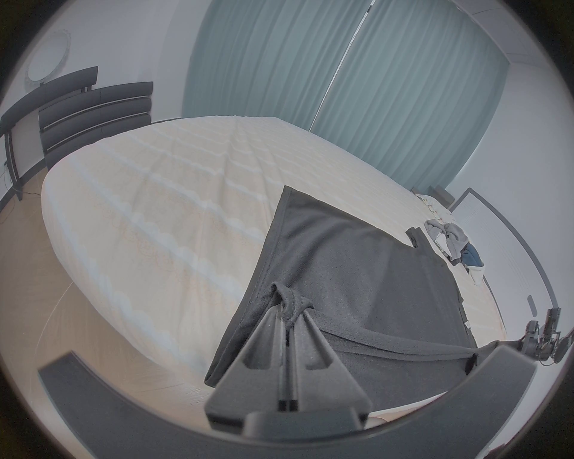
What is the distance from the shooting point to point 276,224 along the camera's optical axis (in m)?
0.215

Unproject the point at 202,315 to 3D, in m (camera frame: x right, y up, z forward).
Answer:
(-0.071, -0.073, 0.112)

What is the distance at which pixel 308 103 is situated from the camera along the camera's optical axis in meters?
1.235

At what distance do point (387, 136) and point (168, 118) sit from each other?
272.8 centimetres

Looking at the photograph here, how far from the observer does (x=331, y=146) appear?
98.4cm

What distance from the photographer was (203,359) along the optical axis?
0.300ft

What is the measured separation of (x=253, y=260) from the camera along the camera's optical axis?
6.68 inches

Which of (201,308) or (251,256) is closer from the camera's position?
(201,308)

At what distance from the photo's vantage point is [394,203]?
1.934 ft

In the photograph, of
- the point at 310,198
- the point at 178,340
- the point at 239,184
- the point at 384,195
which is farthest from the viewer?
the point at 384,195

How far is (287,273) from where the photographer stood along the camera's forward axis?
0.158 m

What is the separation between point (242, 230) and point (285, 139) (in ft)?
1.942

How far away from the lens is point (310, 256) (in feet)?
0.614

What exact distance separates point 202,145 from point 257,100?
1538 millimetres

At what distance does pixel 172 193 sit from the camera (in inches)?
7.25

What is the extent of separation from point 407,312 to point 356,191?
15.24 inches

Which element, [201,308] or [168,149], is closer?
[201,308]

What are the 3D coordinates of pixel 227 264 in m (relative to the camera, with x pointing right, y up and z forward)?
(-0.061, -0.036, 0.153)

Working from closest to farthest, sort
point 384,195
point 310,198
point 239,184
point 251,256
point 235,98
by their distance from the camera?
point 251,256
point 239,184
point 310,198
point 384,195
point 235,98

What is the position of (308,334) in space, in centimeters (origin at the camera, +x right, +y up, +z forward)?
(1.0, -4.8, 6.2)

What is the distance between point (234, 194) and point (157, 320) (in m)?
0.194

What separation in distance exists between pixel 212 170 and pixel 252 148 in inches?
7.57

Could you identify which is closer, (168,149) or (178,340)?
(178,340)
